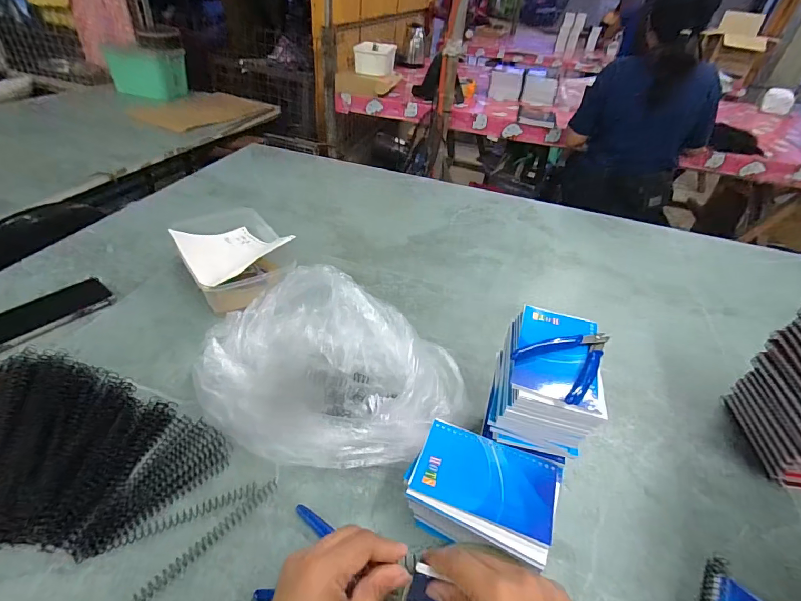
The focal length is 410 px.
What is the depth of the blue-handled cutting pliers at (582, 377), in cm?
41.5
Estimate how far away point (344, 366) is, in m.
0.44
